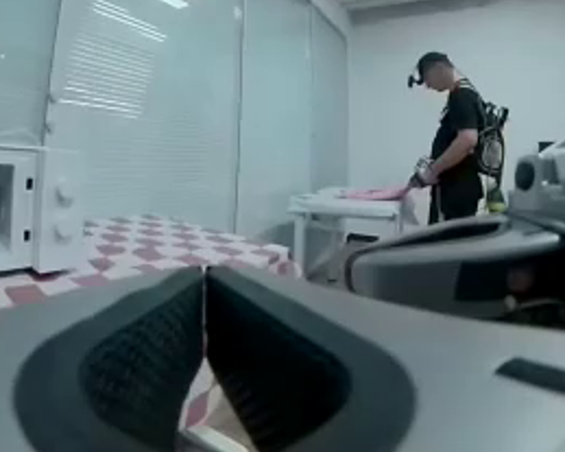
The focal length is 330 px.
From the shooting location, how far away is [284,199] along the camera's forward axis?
2370 millimetres

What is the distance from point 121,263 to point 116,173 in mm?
507

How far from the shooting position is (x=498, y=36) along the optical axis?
2.96 m

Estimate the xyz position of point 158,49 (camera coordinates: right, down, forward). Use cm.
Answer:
(-48.8, -69.4, 111.4)

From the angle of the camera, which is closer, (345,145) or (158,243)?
(158,243)

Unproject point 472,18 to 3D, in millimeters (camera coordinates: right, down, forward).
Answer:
(2217, -2046, 3015)

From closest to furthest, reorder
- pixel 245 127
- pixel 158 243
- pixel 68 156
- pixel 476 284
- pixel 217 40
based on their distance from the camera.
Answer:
pixel 476 284 → pixel 68 156 → pixel 158 243 → pixel 217 40 → pixel 245 127

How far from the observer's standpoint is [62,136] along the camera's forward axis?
2.788 feet

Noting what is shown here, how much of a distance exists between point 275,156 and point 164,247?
1.41 metres

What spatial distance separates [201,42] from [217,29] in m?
0.16

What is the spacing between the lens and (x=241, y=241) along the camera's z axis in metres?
1.04

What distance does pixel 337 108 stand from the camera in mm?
3212

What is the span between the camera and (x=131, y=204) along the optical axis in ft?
3.86

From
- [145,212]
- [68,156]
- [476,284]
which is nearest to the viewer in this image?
[476,284]

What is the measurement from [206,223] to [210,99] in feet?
2.01

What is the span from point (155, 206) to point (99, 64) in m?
0.61

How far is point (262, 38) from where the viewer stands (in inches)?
71.73

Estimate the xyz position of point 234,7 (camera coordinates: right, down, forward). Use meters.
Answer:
(-0.222, -1.177, 1.514)

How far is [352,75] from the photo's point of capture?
3578 mm

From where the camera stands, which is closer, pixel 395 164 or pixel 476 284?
pixel 476 284

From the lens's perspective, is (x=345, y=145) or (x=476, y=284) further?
(x=345, y=145)

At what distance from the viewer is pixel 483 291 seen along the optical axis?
14.5 centimetres

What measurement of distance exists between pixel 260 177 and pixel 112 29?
126.6 centimetres
